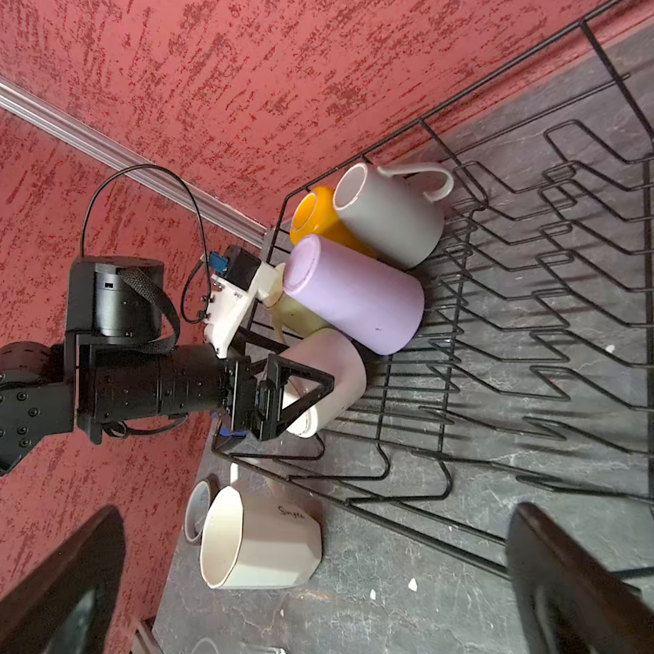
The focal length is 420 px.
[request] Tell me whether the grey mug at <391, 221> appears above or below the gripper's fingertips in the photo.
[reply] Above.
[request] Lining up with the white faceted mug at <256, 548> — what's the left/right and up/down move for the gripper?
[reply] 4.7 cm left / 29.4 cm down.
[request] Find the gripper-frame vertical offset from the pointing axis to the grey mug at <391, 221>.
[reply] 4.4 cm down.
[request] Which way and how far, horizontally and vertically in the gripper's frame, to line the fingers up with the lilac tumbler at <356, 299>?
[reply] 4.8 cm right / 9.5 cm down.
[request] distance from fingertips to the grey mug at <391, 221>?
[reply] 35.7 cm.
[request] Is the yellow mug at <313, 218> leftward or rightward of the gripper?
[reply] Right.
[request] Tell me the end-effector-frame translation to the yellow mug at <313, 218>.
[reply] 1.0 cm right / 6.0 cm down / 40.7 cm forward.
